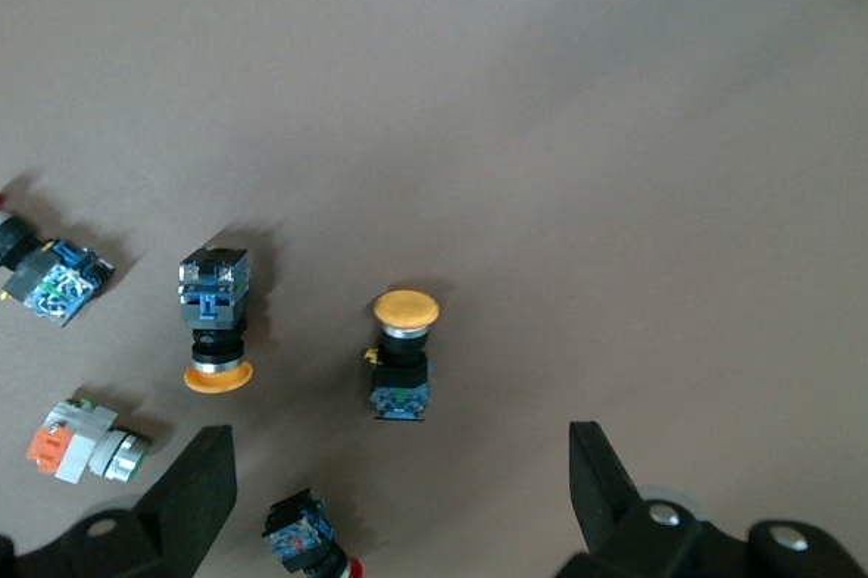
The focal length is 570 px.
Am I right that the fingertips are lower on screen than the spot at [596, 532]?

no

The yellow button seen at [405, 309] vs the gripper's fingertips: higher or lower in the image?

higher

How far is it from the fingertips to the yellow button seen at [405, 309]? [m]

0.175

